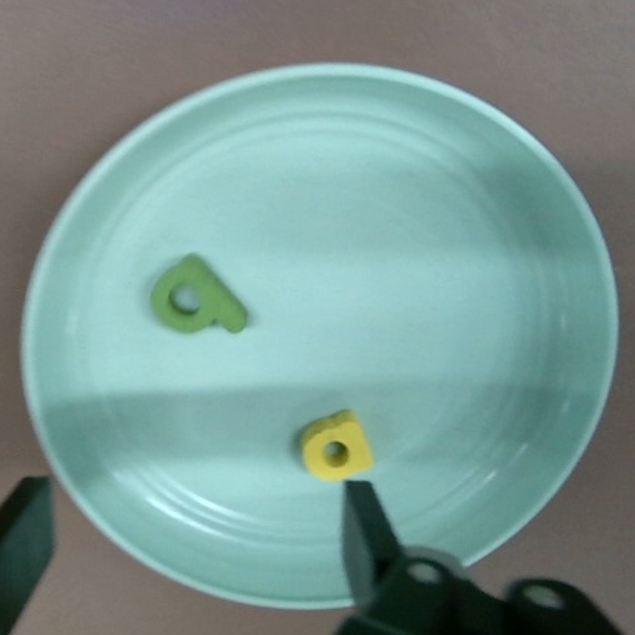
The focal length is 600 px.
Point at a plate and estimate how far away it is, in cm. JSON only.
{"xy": [410, 251], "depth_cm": 20.8}
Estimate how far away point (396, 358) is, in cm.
22.1
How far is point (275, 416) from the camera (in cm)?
22.7
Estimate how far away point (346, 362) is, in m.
0.221
